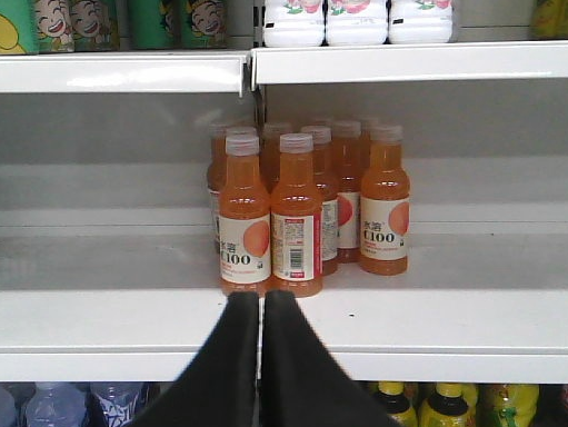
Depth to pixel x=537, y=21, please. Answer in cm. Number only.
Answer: 76.5
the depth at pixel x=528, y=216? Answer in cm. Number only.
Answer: 88.1
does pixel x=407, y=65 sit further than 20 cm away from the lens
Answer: yes
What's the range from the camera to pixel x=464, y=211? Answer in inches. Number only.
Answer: 34.8
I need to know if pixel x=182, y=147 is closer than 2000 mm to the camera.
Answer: yes
